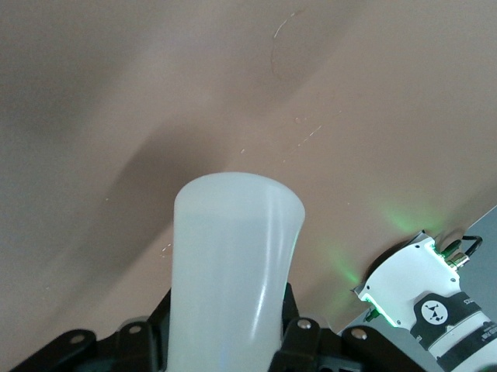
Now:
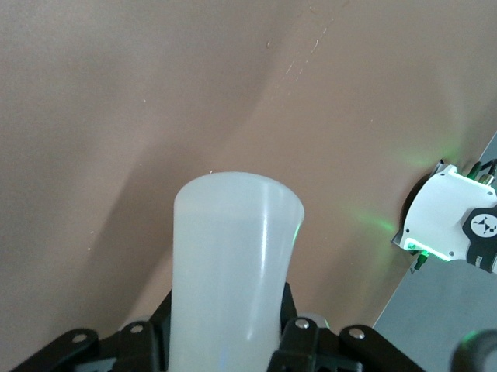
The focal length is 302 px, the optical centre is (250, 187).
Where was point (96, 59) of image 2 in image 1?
[64, 169]
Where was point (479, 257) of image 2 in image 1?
[419, 337]
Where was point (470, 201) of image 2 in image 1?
[430, 282]
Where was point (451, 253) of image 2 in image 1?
[398, 322]
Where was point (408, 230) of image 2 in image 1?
[368, 287]
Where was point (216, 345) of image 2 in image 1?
moved
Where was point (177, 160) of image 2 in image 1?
[135, 238]
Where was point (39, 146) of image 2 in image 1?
[4, 231]
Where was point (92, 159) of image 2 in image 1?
[53, 238]
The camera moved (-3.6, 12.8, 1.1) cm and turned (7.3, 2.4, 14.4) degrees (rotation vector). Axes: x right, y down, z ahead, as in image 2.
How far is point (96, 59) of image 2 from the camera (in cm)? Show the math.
Match in image 1: (64, 169)
Lens distortion: small
Corrected for the turn = (64, 169) rotated by (-7.3, -2.4, -14.4) degrees = (50, 257)
Shift in y = 257 - 59 = 198 px
Pixels from centre = 257 - 187 = 70 px
Depth = (focal length × move down - pixels from centre × move ahead) / shift = (302 × 12.8 - 70 × 1.1) / 198 = (3865.6 - 77) / 198 = 3788.6 / 198 = 19.1 cm
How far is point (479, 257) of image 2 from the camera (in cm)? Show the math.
Match in image 1: (419, 337)
Lens distortion: small
Corrected for the turn = (419, 337) rotated by (-7.3, -2.4, -14.4) degrees = (451, 335)
Shift in y = 335 - 257 = 78 px
Pixels from centre = 335 - 187 = 148 px
Depth = (focal length × move down - pixels from centre × move ahead) / shift = (302 × 12.8 - 148 × 1.1) / 78 = (3865.6 - 162.8) / 78 = 3702.8 / 78 = 47.5 cm
